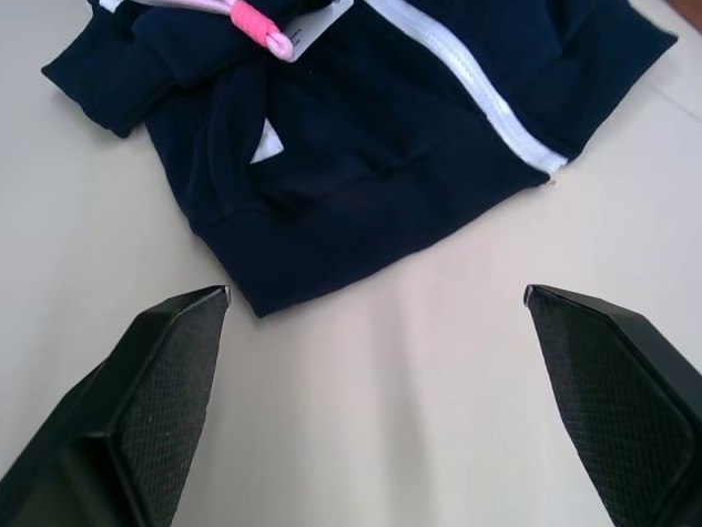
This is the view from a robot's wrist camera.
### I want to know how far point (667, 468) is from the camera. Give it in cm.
5.9

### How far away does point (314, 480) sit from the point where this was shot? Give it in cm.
15.6

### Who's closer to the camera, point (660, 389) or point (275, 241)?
point (660, 389)

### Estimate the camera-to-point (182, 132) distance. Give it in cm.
21.2

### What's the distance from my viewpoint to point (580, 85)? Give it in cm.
23.9

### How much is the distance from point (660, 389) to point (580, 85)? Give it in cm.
22.8

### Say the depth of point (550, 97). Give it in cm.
23.3

